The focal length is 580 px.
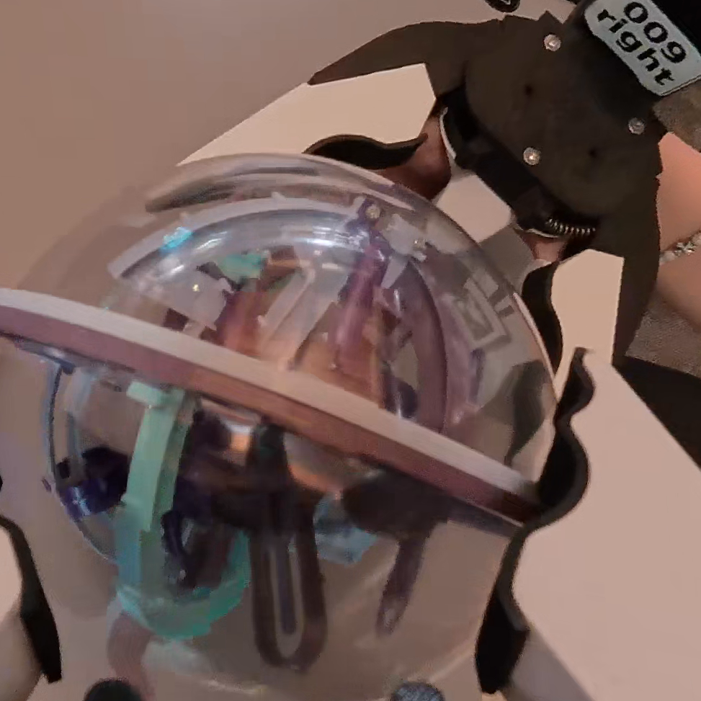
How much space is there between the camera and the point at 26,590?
0.06m

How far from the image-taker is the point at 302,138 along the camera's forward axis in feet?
0.62

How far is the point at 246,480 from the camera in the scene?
4.17 inches

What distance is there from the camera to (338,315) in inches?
4.69

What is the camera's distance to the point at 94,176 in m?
0.26

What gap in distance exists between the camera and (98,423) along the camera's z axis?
0.11 meters

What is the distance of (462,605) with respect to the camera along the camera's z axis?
5.02 inches

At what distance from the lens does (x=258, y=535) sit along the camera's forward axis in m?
0.11
